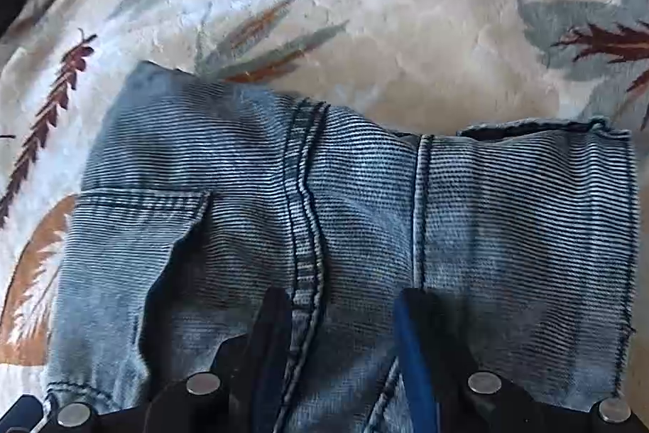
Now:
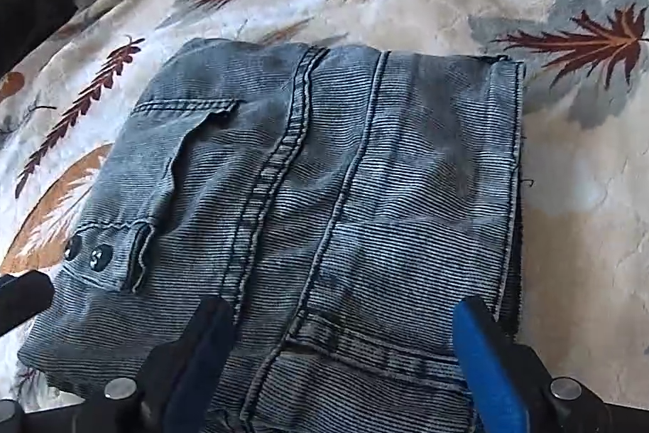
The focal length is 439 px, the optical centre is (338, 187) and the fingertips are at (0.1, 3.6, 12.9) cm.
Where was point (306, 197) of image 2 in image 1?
[336, 399]
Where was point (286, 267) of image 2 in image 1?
out of view
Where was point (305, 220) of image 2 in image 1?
[335, 426]
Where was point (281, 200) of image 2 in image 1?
[302, 409]
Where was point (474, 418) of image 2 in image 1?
out of view
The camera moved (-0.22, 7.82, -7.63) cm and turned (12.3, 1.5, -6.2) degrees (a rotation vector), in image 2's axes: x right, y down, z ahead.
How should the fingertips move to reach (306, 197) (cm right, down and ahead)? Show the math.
Same point in image 1: (336, 399)
Lens distortion: significant, but it mostly cancels in the depth
With the camera's turn undone = (336, 399) rotated by (-12.3, -1.5, 6.2) degrees = (292, 529)
Disparity in y = 529 - 197 = 332 px
Pixels from centre = 529 - 187 = 342 px
Depth = (focal length * move down - pixels from centre * move ahead) / disparity = (439 * 7.82 - 342 * (-7.63)) / 332 = (3432.98 - (-2609.46)) / 332 = 6042.44 / 332 = 18.2 cm
Right of the camera = (x - centre x) * depth / focal length = (306 - 338) * 18.2 / 439 = -1.3 cm
Down from the camera = (y - centre y) * depth / focal length = (197 - 187) * 18.2 / 439 = 0.4 cm
Offset = (right, down, depth) - fingertips = (-1.3, 0.4, 18.2) - (0.1, 3.6, 12.9) = (-1.4, -3.2, 5.3) cm
If I closed now, would that point be between the fingertips? no
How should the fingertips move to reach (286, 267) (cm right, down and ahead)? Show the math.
Same point in image 1: out of view, so can't triangulate
Depth by eye ~ 15.8 cm
Right of the camera = (x - centre x) * depth / focal length = (286 - 338) * 15.8 / 439 = -1.9 cm
Down from the camera = (y - centre y) * depth / focal length = (267 - 187) * 15.8 / 439 = 2.9 cm
Offset = (right, down, depth) - fingertips = (-1.9, 2.9, 15.8) - (0.1, 3.6, 12.9) = (-2.0, -0.7, 2.9) cm
If I closed now, would that point be between the fingertips? no
